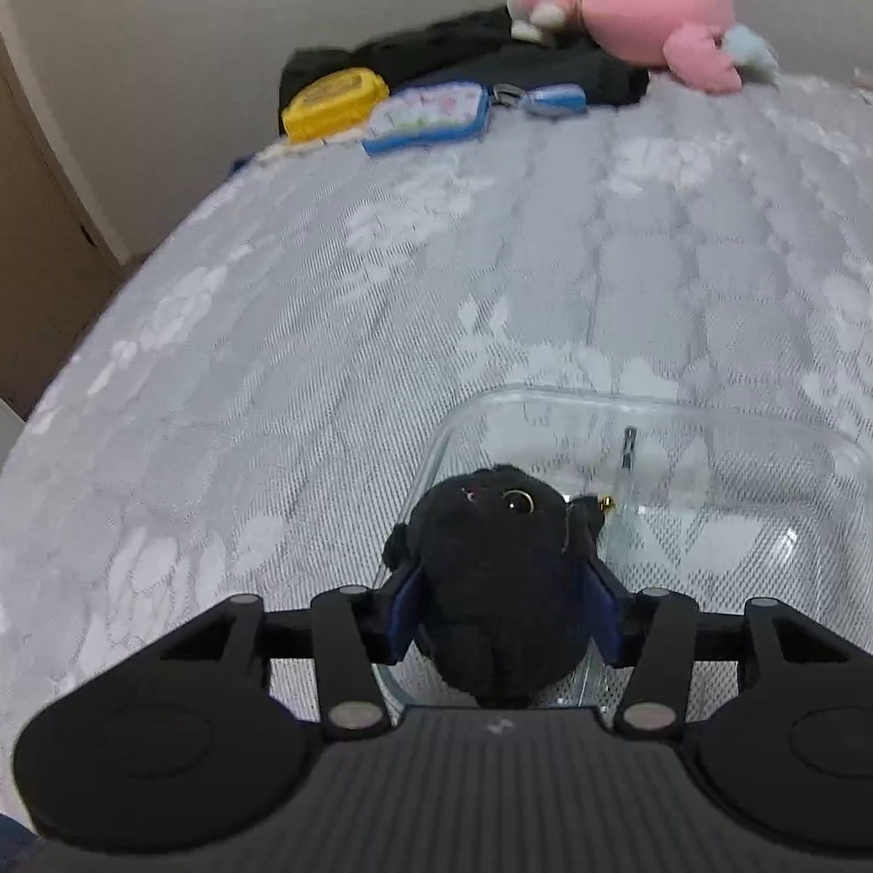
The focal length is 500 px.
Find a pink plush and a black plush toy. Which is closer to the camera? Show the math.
Pink plush: at (640, 34), depth ≈ 54.7 cm
Black plush toy: at (499, 546), depth ≈ 12.8 cm
Depths: 12.8 < 54.7
Closer: black plush toy
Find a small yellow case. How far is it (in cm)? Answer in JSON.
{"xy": [338, 101], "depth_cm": 55.0}
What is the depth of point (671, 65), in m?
0.555
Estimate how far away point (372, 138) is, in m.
0.500
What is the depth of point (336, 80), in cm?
59.5
